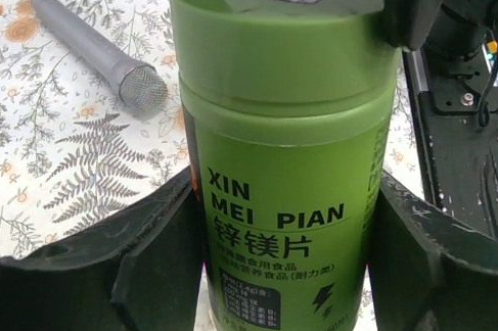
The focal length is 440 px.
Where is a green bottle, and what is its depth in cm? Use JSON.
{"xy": [285, 60], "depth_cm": 7.6}
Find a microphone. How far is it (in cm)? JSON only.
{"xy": [132, 77], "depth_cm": 45.4}
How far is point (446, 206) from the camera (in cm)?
42.7
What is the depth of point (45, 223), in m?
0.420
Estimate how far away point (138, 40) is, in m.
0.537
